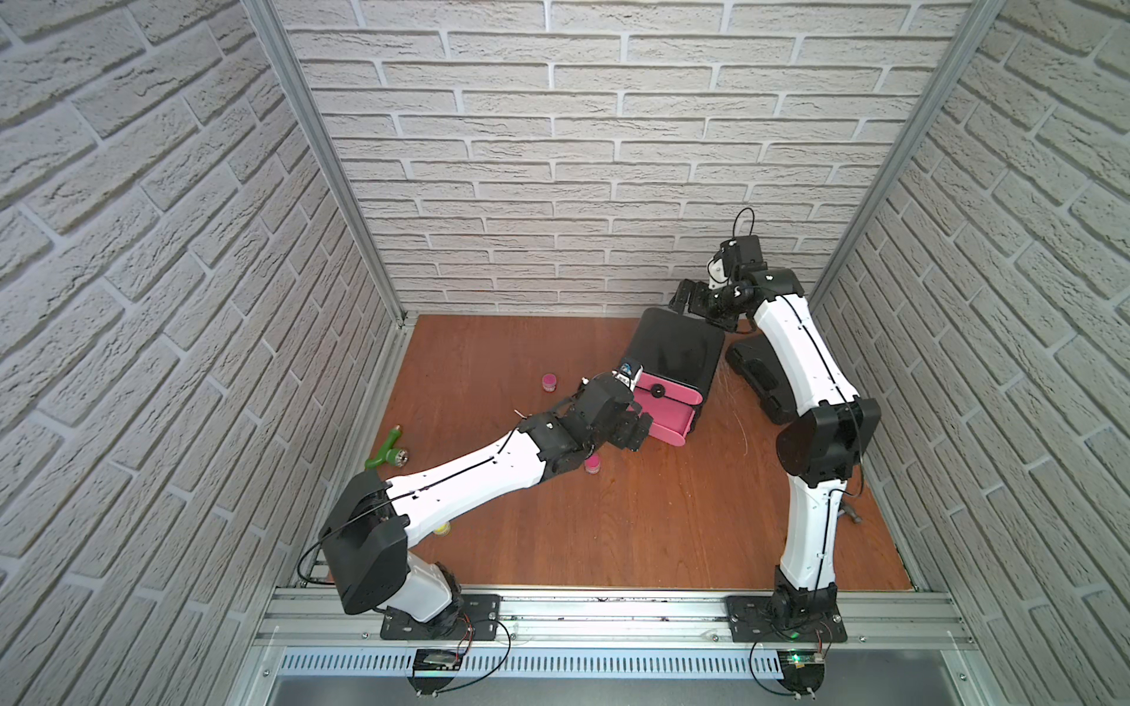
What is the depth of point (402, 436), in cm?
98.7
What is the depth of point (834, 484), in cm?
59.3
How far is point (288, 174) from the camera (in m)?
0.79
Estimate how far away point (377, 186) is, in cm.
96.9
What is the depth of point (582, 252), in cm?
110.4
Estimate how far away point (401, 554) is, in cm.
41.9
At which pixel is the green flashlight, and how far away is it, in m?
(388, 454), 0.924 m
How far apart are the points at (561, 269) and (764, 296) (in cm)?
62.9
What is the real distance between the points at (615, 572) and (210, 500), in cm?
66.8
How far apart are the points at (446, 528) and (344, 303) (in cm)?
56.6
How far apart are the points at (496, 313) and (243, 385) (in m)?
0.67
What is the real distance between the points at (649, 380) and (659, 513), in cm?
27.4
